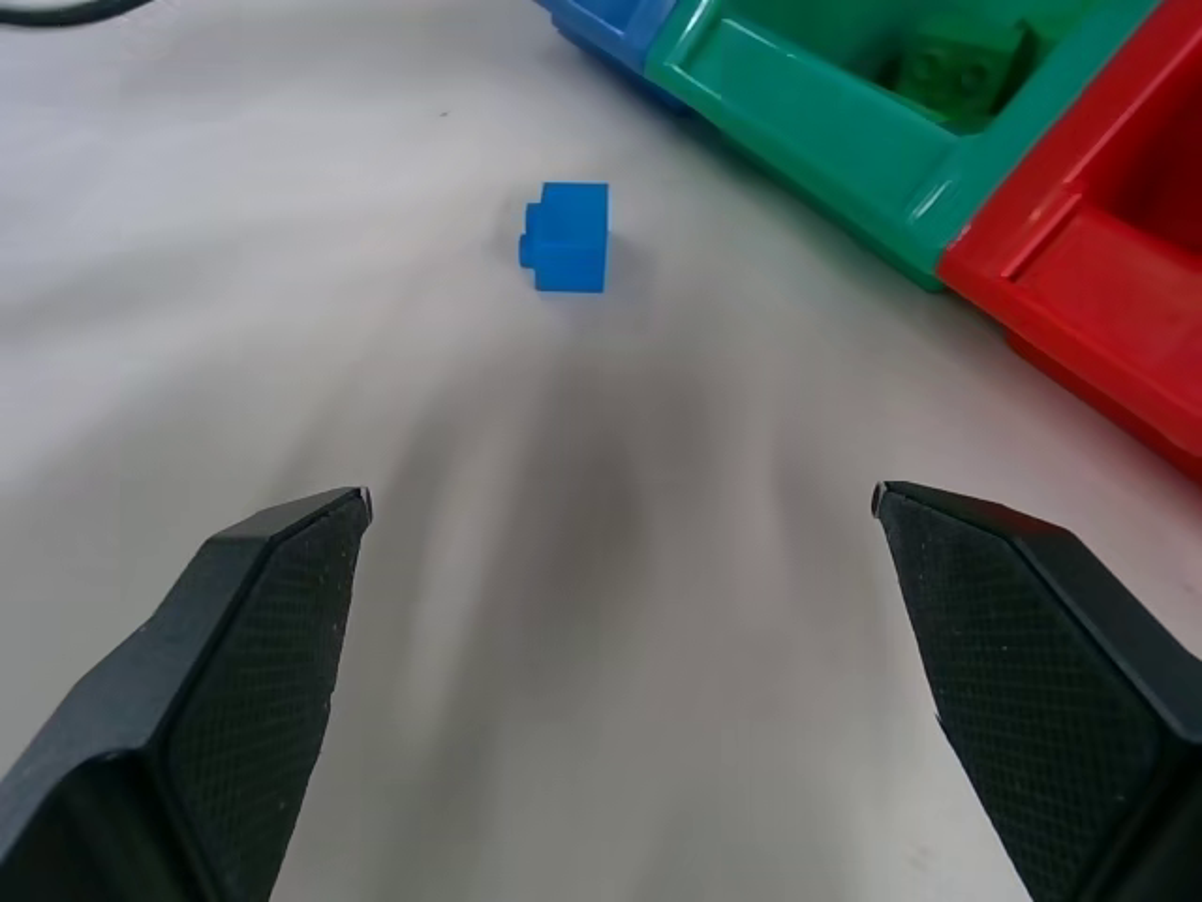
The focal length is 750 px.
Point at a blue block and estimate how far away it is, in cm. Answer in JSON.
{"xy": [566, 243], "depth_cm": 19.9}
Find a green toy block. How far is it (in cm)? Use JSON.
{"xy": [962, 57], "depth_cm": 23.8}
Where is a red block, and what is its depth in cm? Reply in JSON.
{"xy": [1082, 252], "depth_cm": 15.7}
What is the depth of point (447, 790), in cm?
12.6
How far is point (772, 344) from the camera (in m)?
0.20
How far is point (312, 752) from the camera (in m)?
0.08
